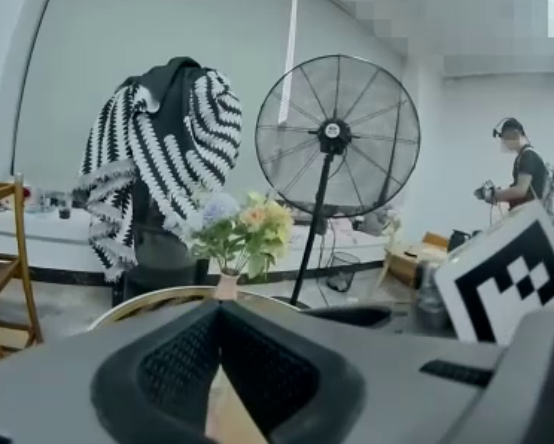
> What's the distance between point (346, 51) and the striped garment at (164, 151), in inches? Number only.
79.4
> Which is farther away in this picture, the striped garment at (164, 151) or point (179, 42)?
point (179, 42)
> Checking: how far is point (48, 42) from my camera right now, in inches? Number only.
22.1
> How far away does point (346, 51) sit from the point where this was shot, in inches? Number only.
69.6
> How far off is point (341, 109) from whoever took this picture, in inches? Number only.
39.3
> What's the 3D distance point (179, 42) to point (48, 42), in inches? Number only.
31.4
